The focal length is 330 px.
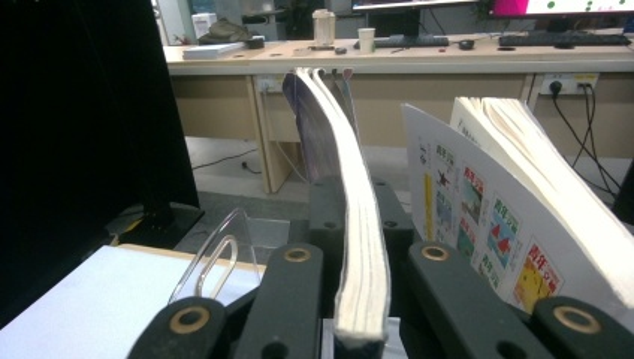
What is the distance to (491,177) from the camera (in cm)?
16.2

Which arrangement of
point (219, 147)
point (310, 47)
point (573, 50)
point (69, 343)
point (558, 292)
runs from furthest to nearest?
point (219, 147)
point (310, 47)
point (573, 50)
point (69, 343)
point (558, 292)

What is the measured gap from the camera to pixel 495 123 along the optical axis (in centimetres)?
19.8

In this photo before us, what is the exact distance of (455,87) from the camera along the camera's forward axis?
4.364 ft

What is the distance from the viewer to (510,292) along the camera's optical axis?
5.87 inches

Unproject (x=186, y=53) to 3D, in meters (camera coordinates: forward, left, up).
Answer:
(1.635, 0.662, 0.642)

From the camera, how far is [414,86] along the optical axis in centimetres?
137.0

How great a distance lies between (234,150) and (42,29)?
136.3cm

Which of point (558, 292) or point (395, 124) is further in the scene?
point (395, 124)

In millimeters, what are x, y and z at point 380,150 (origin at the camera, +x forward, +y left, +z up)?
(2327, -454, 213)

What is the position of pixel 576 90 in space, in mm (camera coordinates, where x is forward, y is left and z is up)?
(1213, -975, 337)

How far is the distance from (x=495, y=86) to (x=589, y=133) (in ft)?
1.350

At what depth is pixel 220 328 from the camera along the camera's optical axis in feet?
0.176

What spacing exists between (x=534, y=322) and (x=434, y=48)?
1.599 meters

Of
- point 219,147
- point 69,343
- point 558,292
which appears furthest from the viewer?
point 219,147

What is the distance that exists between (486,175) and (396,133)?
1.388 meters

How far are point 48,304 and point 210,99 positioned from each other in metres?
1.386

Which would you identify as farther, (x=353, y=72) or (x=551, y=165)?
(x=353, y=72)

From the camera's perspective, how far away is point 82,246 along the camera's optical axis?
1406 millimetres

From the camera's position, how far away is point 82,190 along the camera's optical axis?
137.0cm

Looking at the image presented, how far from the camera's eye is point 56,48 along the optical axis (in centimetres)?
117.5

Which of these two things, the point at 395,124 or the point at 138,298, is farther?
the point at 395,124

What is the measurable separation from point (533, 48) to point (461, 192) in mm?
1434
